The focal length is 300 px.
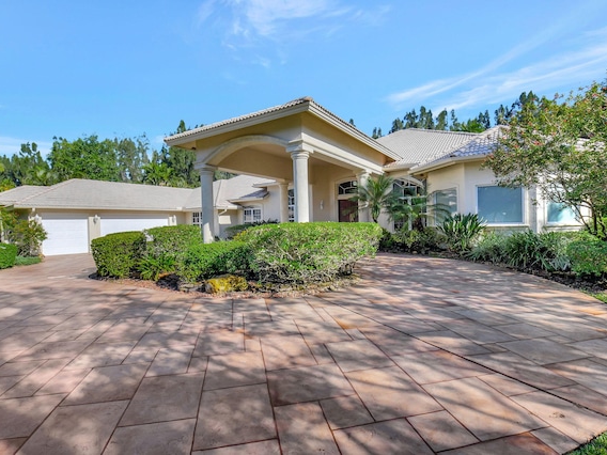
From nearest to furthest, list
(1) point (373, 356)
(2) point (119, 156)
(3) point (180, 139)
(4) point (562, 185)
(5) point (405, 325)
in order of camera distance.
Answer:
(1) point (373, 356) < (5) point (405, 325) < (4) point (562, 185) < (3) point (180, 139) < (2) point (119, 156)

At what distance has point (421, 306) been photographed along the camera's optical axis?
4.95 metres

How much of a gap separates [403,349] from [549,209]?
409 inches

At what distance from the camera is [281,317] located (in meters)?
4.46

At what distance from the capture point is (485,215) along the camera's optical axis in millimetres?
10695

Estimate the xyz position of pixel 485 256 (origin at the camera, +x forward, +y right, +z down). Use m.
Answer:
(9.22, 5.59, 0.90)

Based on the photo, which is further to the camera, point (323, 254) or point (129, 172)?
point (129, 172)

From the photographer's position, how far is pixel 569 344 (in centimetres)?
342

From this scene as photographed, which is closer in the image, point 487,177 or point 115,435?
point 115,435

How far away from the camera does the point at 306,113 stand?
316 inches

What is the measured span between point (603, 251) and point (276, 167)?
10.8 metres

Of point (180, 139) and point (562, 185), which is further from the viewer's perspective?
point (180, 139)

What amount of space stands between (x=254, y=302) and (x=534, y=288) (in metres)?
5.50

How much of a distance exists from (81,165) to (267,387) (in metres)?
38.0

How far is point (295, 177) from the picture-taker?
8113mm

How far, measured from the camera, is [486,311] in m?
4.63

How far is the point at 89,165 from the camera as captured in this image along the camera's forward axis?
31819mm

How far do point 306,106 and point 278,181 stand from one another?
7.49 metres

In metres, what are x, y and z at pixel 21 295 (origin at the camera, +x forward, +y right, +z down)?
(6.48, -6.30, 1.51)

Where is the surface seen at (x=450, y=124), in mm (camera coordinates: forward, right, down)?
(49233, 24114, -16991)

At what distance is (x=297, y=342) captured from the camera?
3.56 m

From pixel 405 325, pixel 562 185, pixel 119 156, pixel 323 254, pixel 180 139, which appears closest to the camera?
pixel 405 325

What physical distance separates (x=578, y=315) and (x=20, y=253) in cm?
2122
